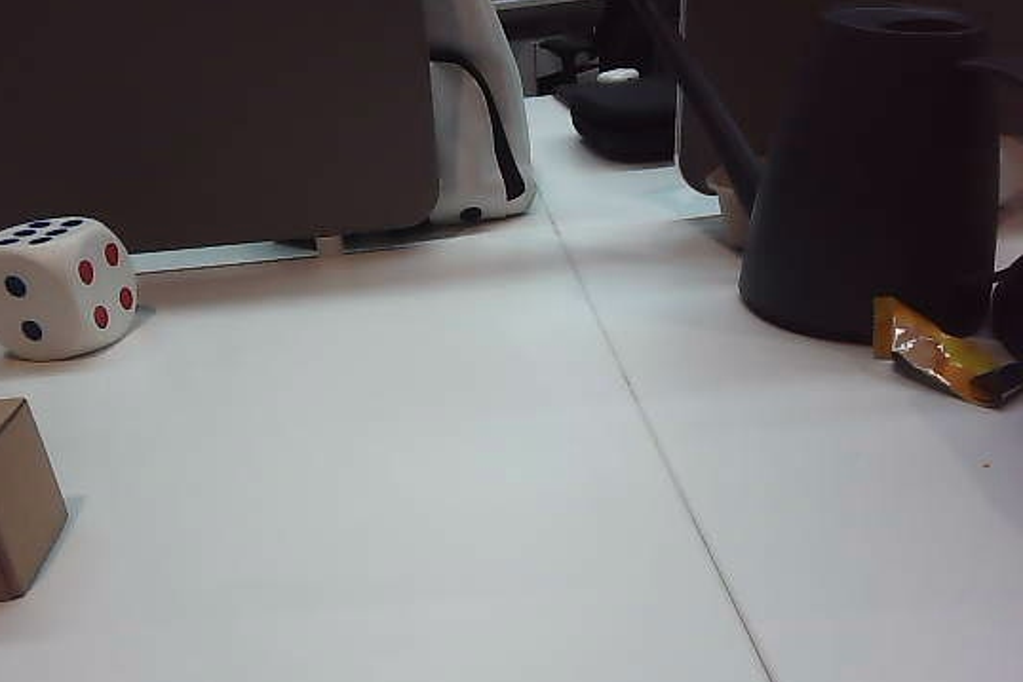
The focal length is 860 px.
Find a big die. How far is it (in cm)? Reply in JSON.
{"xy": [54, 280], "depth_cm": 57.6}
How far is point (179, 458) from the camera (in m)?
0.471
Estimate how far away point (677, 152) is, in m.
0.719
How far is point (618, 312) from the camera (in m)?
0.587
